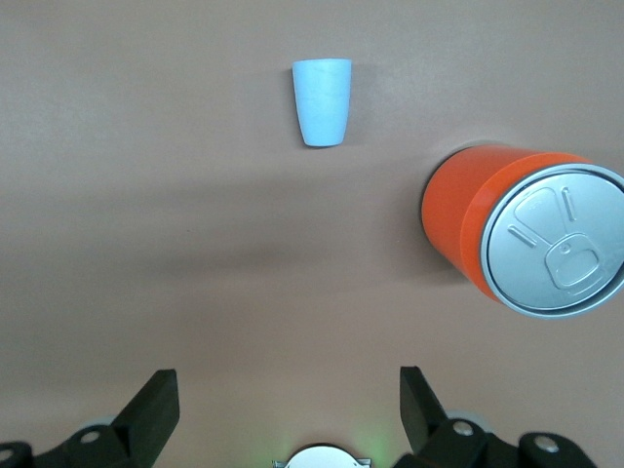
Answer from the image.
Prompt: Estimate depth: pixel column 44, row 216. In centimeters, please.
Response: 58.4

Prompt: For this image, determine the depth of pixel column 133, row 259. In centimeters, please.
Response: 60.3

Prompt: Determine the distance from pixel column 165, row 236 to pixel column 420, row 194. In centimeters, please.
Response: 40.1

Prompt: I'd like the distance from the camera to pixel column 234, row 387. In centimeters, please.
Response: 66.9

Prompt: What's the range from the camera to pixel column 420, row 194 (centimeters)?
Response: 56.9

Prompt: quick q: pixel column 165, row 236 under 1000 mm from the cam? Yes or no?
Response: yes

